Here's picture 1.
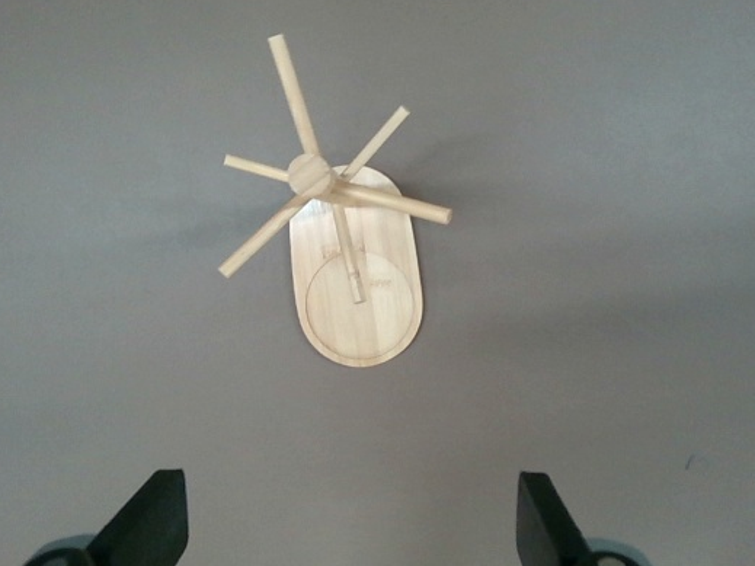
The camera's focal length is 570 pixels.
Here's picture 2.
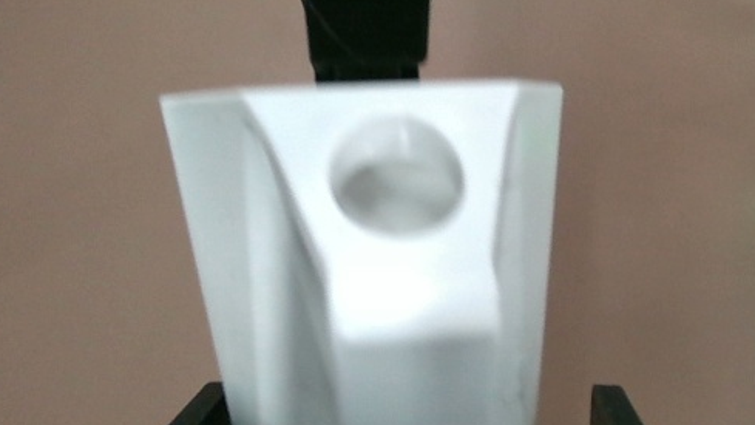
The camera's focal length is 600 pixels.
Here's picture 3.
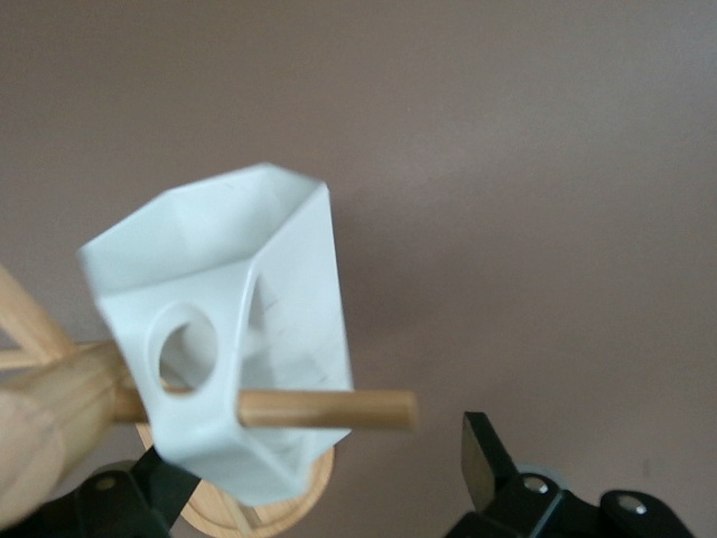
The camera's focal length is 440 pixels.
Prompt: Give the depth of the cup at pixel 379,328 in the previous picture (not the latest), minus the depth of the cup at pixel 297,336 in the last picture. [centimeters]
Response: -3.5

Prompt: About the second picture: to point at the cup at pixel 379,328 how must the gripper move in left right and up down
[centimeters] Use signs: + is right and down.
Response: [-0.2, -4.6]

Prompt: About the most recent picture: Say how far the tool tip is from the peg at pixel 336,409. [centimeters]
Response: 7.0

